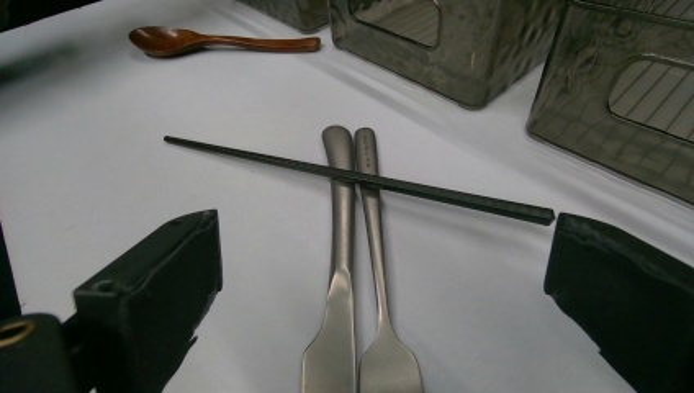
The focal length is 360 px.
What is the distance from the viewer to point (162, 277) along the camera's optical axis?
0.06 meters

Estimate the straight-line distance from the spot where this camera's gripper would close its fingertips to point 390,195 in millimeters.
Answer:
80

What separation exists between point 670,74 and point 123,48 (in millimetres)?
460

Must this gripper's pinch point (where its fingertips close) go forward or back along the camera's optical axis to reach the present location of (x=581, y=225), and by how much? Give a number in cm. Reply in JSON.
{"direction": "back", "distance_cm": 3.8}

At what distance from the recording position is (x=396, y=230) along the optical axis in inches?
6.93

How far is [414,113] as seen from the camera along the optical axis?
23.3 centimetres

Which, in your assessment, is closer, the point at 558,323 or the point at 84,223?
the point at 558,323

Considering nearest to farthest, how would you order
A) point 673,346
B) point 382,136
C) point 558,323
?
point 673,346, point 558,323, point 382,136

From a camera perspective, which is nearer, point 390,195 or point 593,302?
point 593,302

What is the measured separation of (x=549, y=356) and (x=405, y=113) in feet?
0.52

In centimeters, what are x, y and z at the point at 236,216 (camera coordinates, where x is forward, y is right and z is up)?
(19.5, -6.0, -1.1)

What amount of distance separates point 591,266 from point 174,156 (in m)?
0.24

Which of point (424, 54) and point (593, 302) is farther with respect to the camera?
point (424, 54)

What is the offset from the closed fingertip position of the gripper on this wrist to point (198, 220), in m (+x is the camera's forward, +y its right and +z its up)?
(-0.038, -0.040, 0.002)

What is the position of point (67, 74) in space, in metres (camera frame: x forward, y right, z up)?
(0.335, -0.264, 0.116)

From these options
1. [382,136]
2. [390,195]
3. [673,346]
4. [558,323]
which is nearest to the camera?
[673,346]

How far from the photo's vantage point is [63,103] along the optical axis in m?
0.30

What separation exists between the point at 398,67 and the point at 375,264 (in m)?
0.16

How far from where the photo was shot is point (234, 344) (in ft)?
0.49

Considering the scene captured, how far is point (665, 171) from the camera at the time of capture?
0.540 ft

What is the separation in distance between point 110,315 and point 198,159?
0.627 feet

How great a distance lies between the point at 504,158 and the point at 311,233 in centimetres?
11.5

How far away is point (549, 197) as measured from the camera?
17.7 centimetres

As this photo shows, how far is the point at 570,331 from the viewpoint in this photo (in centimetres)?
13.6

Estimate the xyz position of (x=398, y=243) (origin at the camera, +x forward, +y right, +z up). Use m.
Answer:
(0.171, 0.025, -0.022)

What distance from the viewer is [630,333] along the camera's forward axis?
0.07 meters

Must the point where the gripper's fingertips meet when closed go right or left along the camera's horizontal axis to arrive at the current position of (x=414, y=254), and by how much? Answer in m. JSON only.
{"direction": "right", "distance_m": 0.023}
